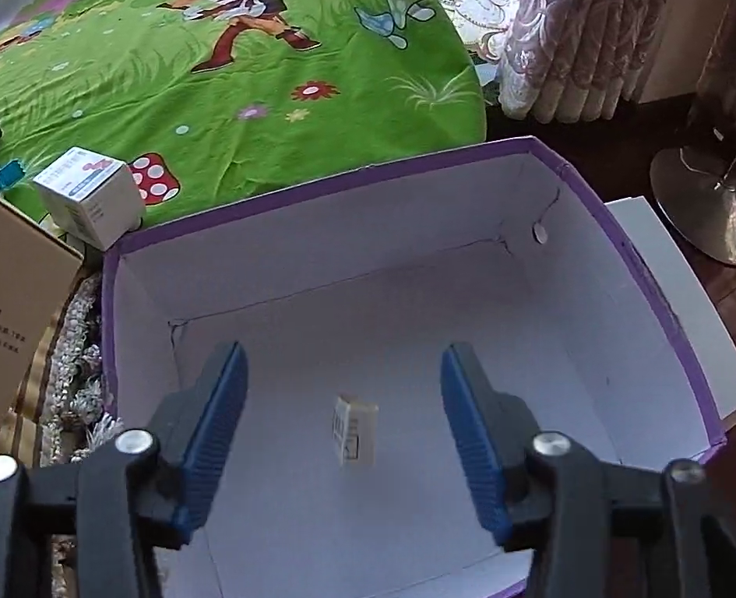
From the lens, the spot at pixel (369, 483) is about 0.30 m away.
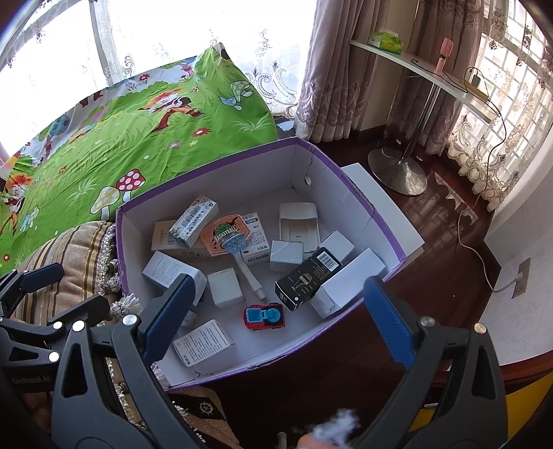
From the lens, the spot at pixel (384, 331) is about 0.08 m away.
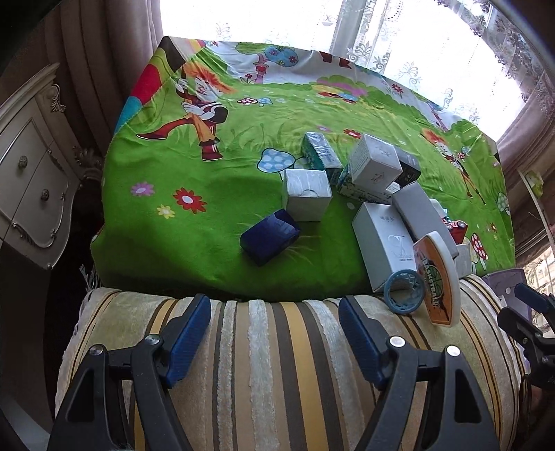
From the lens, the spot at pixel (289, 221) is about 0.19 m away.
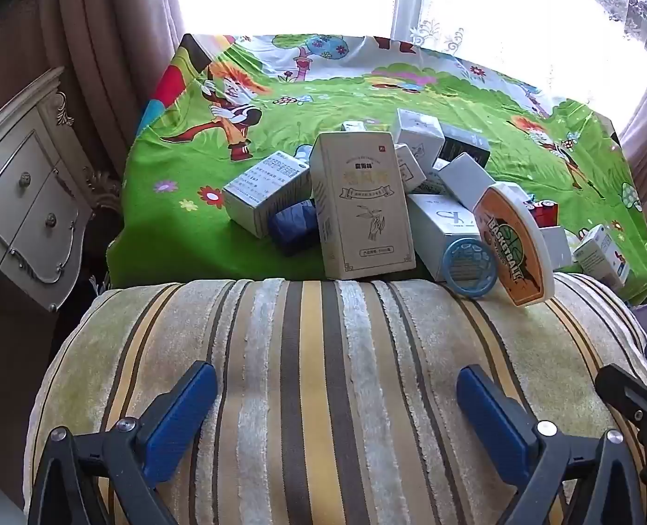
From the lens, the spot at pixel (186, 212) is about 0.23 m away.
